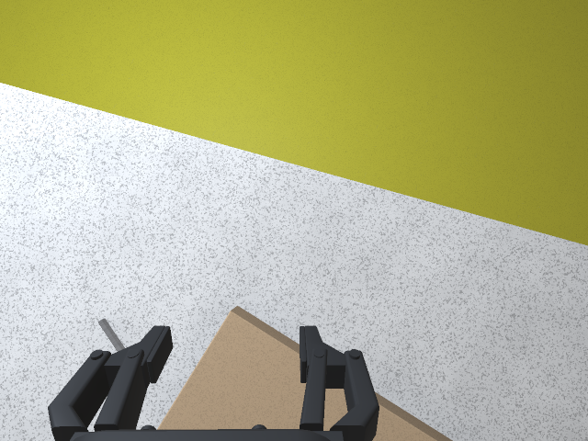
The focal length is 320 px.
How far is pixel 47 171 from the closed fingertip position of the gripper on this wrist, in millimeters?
247

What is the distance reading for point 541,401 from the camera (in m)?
0.265

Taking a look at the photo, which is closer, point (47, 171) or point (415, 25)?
point (47, 171)

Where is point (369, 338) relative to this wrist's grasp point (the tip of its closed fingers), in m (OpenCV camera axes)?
(0.091, 0.041, 0.110)

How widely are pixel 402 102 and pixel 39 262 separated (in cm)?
132.1

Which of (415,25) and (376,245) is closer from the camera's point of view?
(376,245)

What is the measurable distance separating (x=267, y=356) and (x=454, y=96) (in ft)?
4.608

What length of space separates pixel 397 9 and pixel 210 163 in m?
1.459

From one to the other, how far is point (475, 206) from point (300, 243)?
1187mm

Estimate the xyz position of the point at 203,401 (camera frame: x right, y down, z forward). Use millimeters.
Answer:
(-63, 125, 224)

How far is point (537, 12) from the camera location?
1383 mm

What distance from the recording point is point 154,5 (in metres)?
1.340

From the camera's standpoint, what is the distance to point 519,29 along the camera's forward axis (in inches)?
53.83

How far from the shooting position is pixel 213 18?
1338mm

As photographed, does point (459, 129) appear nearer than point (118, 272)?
No

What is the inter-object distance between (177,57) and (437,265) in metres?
1.375

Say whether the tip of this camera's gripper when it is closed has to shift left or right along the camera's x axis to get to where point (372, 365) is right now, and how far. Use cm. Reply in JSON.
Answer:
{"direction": "right", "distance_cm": 9.3}

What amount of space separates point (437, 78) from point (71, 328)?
4.817 ft

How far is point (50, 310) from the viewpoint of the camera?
266 mm

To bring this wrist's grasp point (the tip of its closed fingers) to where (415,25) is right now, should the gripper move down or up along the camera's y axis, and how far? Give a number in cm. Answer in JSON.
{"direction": "up", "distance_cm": 87.5}

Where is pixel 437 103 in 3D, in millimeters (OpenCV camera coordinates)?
(579, -472, 1305)

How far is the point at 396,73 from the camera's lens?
4.332ft

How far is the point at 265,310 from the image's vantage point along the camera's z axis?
0.887 feet

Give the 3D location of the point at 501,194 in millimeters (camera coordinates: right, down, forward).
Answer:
(801, -101, 1253)

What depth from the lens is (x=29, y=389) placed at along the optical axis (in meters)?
0.256
